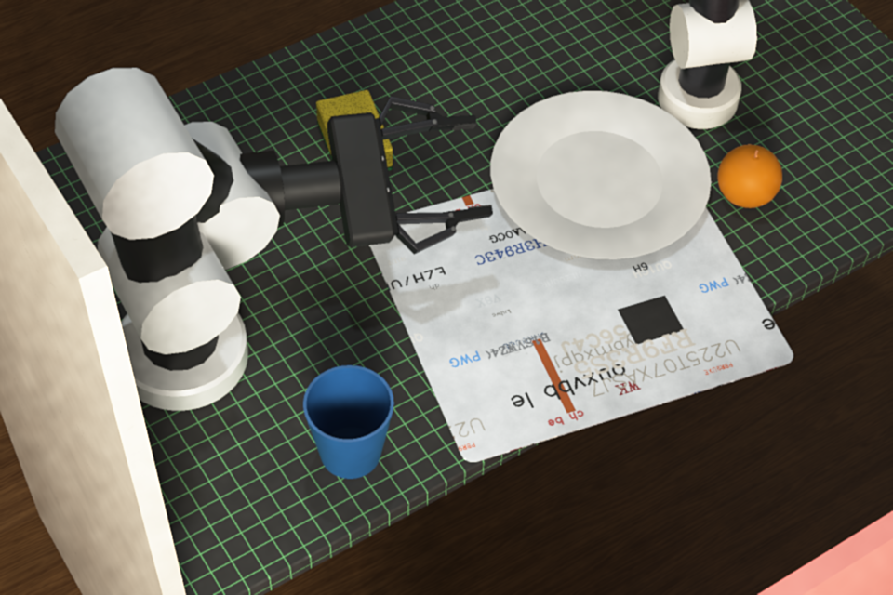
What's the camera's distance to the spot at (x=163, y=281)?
1.52m

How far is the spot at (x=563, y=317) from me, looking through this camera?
1.74m

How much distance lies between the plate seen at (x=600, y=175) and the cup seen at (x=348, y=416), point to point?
0.44m

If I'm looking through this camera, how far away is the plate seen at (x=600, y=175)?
1.86m

